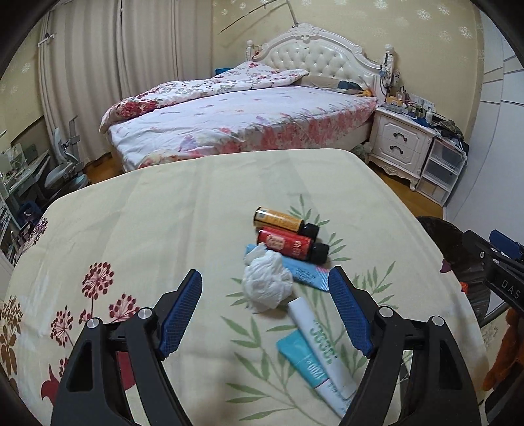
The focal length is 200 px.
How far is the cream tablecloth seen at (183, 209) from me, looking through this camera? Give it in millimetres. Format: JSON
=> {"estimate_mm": 255}
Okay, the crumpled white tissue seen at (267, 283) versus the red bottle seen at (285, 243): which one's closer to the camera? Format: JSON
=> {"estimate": "crumpled white tissue"}
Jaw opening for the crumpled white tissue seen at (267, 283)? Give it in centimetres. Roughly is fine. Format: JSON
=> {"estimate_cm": 4}
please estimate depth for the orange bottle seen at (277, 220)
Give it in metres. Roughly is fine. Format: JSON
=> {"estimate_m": 0.21}
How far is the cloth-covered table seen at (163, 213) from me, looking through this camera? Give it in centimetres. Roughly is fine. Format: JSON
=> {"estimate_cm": 25}
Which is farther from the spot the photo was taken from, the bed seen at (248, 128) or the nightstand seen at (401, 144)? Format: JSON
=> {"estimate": "nightstand"}
